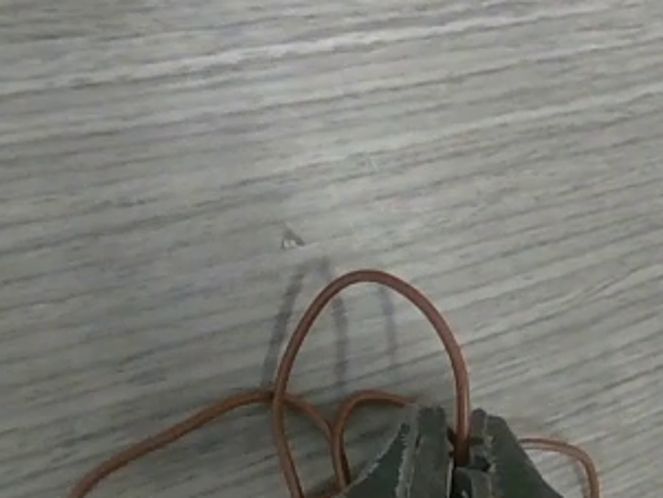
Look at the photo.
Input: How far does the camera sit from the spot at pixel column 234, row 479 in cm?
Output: 14.1 cm
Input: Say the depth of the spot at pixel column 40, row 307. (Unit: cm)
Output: 13.1 cm
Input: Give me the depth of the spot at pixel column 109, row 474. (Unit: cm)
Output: 13.5 cm
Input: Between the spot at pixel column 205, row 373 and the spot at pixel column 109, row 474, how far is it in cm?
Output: 2.1 cm
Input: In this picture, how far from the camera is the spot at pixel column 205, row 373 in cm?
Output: 13.9 cm
